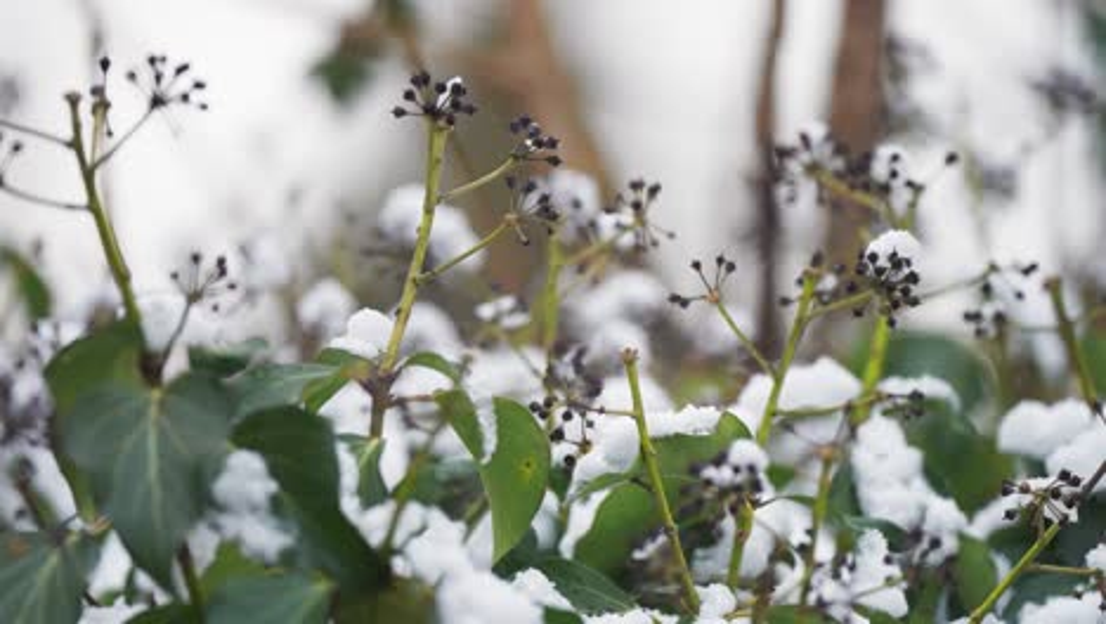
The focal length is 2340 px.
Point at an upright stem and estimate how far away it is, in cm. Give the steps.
Location: (414, 268)
Opposite edges: (374, 436), (443, 126)
Size in pixels = √((443 - 374)² + (436 - 126)²) = 318 px
Physical size ≈ 11.6 cm
Depth = focal length × physical size / size in pixels = 2340 × 11.6 / 318 = 85.4 cm
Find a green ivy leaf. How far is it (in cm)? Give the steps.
Location: (150, 459)
Opposite edges: (150, 391), (157, 580)
Size in pixels = √((157 - 150)² + (580 - 391)²) = 189 px
Physical size ≈ 6.0 cm
Depth = focal length × physical size / size in pixels = 2340 × 6.0 / 189 = 74.3 cm
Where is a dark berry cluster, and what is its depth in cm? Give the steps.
Location: (161, 83)
Opposite edges: (100, 67), (204, 91)
Size in pixels = √((204 - 100)² + (91 - 67)²) = 107 px
Physical size ≈ 3.9 cm
Depth = focal length × physical size / size in pixels = 2340 × 3.9 / 107 = 85.3 cm
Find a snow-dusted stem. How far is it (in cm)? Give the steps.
Location: (658, 483)
Opposite edges: (625, 351), (693, 613)
Size in pixels = √((693 - 625)² + (613 - 351)²) = 271 px
Physical size ≈ 9.5 cm
Depth = focal length × physical size / size in pixels = 2340 × 9.5 / 271 = 82.0 cm
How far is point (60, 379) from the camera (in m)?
0.766
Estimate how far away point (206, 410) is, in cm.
75.0
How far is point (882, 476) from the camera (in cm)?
98.0
